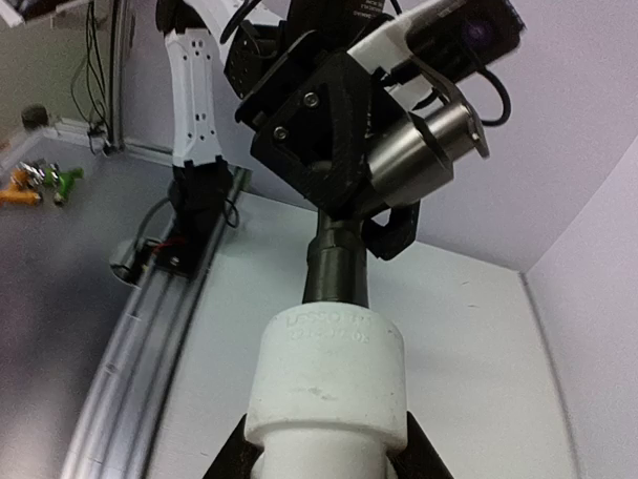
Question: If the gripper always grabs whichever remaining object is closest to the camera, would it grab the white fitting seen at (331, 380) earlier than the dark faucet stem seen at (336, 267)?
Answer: yes

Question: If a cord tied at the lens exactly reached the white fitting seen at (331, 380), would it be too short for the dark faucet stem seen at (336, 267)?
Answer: yes

